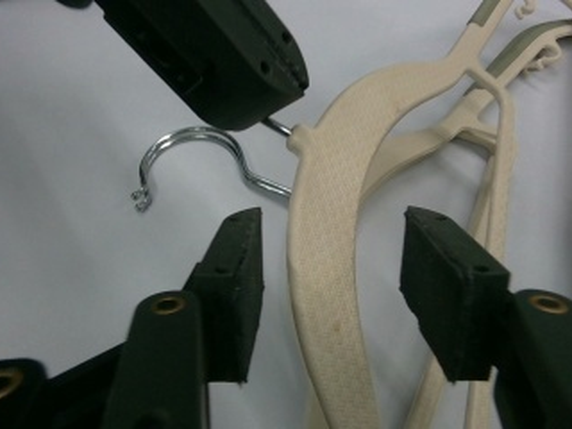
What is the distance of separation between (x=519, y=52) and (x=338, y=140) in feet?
0.610

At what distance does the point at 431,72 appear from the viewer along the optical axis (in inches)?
5.16

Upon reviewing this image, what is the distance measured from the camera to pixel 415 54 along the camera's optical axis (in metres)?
0.226

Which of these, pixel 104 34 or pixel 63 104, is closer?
pixel 63 104

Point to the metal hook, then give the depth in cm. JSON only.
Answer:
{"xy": [193, 134], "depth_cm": 19.5}

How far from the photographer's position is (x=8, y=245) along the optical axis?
164 millimetres

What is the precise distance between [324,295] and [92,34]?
9.35 inches

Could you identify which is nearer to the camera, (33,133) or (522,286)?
(522,286)

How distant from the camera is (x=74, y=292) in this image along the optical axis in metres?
0.152

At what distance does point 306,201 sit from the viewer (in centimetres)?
9.3

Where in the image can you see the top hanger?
(326, 249)

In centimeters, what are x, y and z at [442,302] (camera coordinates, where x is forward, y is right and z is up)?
(7.5, 3.1, -1.8)

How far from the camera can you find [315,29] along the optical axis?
0.241 metres

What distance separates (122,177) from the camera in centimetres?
18.1

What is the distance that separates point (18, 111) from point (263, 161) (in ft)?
0.437

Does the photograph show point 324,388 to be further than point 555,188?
No

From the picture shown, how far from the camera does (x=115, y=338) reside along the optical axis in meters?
0.142

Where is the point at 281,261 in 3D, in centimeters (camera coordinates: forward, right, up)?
(15.7, -0.2, -1.9)
